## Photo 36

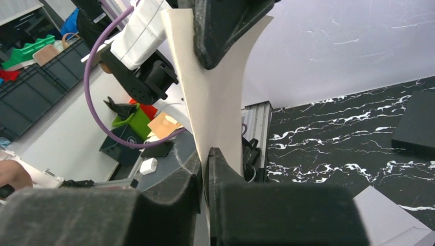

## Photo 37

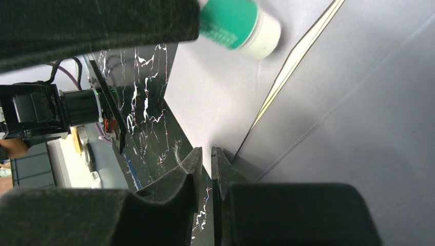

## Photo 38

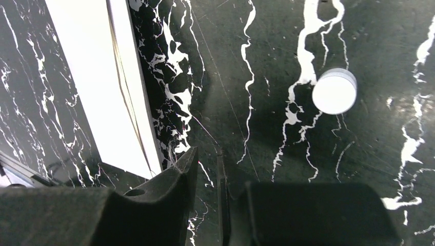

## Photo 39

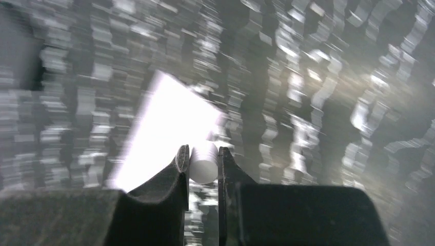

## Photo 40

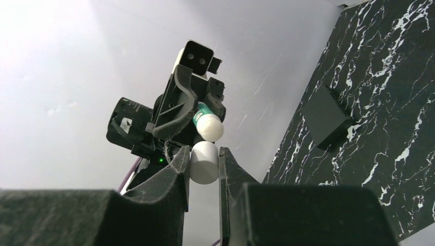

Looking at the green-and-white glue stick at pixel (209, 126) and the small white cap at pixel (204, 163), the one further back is the green-and-white glue stick.
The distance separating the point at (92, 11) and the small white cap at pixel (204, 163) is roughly 70 centimeters.
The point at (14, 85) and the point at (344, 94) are 92 centimeters apart.
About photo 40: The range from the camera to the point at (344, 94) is 56 centimeters.
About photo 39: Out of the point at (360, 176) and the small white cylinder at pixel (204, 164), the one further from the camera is the point at (360, 176).
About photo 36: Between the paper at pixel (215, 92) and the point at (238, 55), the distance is 3 centimeters.
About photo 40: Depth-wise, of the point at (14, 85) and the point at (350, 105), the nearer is the point at (350, 105).
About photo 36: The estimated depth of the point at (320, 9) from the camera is 55 centimeters.
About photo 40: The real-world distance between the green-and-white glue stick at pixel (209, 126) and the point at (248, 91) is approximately 61 centimeters.
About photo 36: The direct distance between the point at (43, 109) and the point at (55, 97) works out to 15 centimeters.
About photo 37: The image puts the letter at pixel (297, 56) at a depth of 9 centimeters.
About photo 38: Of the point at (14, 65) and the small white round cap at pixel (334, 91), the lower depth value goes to the small white round cap at pixel (334, 91).
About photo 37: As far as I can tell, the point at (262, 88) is 11 centimeters from the camera.
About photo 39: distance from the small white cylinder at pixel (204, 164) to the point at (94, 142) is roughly 32 centimeters
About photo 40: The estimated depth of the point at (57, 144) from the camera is 69 centimeters.
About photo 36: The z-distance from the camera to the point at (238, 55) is 14 centimeters.
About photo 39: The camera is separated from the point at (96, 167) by 38 centimeters.
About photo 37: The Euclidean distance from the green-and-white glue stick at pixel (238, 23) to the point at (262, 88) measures 4 centimeters.
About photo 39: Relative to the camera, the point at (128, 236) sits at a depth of 4 centimeters.
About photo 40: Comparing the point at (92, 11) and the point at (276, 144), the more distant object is the point at (276, 144).
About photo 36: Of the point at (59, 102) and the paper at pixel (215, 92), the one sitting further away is the point at (59, 102).
